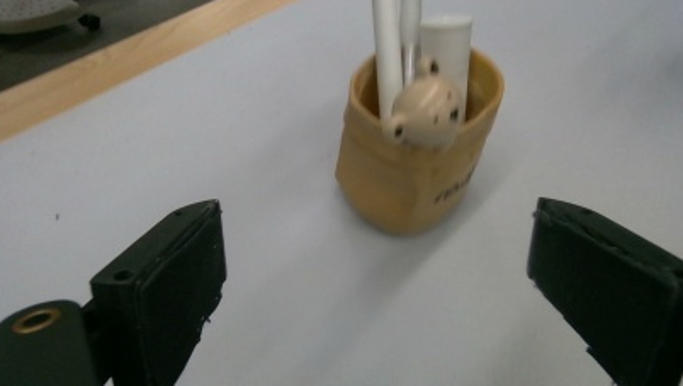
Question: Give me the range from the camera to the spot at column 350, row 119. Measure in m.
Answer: 0.178 m

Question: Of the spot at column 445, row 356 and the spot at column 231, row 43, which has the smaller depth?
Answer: the spot at column 445, row 356

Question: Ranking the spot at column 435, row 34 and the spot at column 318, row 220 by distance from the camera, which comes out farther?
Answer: the spot at column 318, row 220

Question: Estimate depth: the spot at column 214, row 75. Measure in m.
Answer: 0.305 m

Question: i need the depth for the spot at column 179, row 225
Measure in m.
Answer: 0.079 m

